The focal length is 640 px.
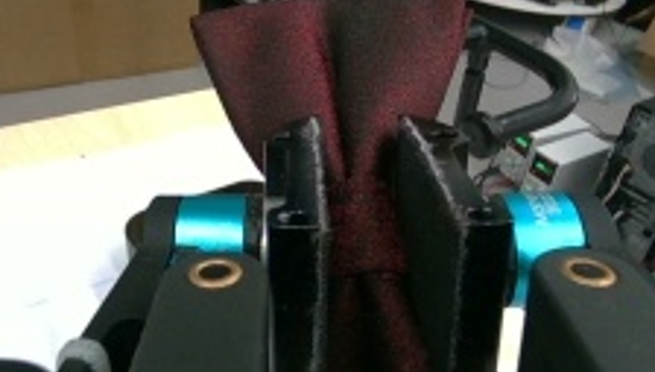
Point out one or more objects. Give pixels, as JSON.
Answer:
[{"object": "dark red woven bow tie", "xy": [364, 92]}]

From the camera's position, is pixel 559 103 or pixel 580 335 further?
pixel 559 103

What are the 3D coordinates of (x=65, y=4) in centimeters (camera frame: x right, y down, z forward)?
(-73.9, -51.1, 172.7)

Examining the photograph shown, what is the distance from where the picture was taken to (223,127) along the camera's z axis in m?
0.523

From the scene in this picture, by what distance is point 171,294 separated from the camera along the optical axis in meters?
0.064

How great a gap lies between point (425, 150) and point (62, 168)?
1.325ft

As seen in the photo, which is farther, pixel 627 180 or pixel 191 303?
pixel 627 180

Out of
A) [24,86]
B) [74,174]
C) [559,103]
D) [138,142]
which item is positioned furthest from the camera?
[24,86]

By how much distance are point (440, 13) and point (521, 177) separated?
160.8cm

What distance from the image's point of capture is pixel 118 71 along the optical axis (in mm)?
1927

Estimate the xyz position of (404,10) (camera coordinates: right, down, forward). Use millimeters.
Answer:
(15, -34, 121)

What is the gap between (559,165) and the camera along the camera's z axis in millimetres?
1536

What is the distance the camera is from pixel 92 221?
1.326ft

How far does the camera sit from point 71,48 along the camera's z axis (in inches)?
71.10

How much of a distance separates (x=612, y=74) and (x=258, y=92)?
8.609 ft

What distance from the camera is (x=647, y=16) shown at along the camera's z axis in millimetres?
2780

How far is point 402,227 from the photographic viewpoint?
4.31 inches

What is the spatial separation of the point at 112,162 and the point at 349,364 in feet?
1.307
